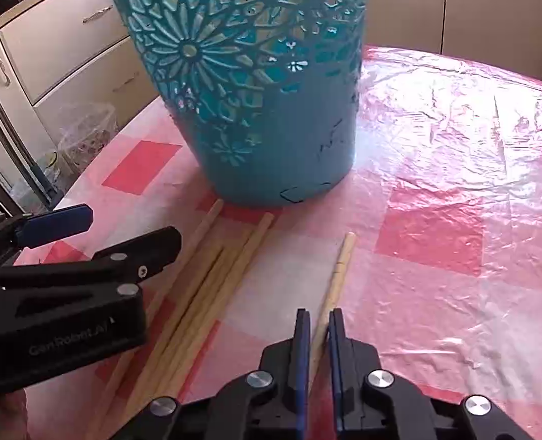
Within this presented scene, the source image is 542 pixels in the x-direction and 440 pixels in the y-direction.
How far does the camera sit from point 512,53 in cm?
64.4

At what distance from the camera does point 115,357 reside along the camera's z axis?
0.437ft

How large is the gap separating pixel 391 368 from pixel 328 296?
4.3cm

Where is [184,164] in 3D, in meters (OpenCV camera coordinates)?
(-0.064, -0.041, 0.222)

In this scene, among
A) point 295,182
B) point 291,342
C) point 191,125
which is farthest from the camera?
point 295,182

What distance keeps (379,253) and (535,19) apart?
1.011 m

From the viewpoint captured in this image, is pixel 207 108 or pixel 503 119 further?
pixel 503 119

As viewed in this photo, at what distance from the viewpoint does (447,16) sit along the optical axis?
69.5cm

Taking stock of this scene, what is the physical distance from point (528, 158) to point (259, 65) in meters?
0.190

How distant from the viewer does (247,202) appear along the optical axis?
17.7 centimetres

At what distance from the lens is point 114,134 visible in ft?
2.760

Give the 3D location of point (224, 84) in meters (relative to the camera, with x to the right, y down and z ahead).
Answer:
(-0.020, -0.053, 0.114)

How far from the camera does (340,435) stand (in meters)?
0.059

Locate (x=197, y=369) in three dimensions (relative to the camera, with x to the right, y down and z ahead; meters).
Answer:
(-0.034, 0.064, 0.123)

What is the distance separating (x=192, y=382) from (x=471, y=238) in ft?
0.498

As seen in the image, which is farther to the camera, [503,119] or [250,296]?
[503,119]

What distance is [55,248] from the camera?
0.646 feet

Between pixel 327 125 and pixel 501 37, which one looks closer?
pixel 327 125

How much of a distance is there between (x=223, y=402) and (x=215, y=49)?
113mm

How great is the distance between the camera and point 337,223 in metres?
0.160

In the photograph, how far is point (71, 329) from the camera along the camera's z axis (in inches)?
3.01

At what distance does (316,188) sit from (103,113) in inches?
38.08

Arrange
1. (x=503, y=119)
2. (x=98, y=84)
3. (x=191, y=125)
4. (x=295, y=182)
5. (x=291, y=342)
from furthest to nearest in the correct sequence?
1. (x=98, y=84)
2. (x=503, y=119)
3. (x=295, y=182)
4. (x=191, y=125)
5. (x=291, y=342)
